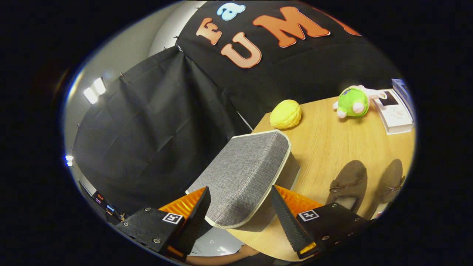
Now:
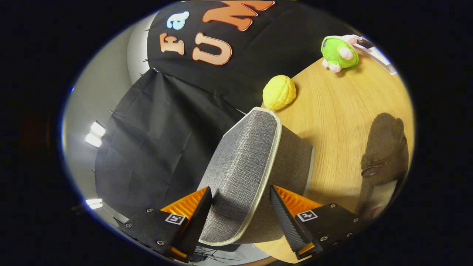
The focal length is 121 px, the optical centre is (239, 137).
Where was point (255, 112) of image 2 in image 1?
[276, 133]
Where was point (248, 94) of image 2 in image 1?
[253, 102]
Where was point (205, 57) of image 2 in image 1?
[232, 55]
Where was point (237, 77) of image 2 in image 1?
[252, 84]
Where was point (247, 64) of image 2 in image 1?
[268, 77]
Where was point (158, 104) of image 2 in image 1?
[168, 82]
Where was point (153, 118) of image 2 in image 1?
[158, 94]
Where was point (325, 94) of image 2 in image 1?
[322, 131]
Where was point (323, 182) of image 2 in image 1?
[301, 192]
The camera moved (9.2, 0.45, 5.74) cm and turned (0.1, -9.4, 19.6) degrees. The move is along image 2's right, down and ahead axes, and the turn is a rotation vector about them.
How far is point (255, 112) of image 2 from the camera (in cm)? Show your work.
In image 1: (276, 133)
Lens distortion: too large to triangulate
Depth: about 18.4 cm
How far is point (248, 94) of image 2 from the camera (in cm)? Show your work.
In image 1: (253, 102)
Lens distortion: too large to triangulate
Depth: about 93.4 cm
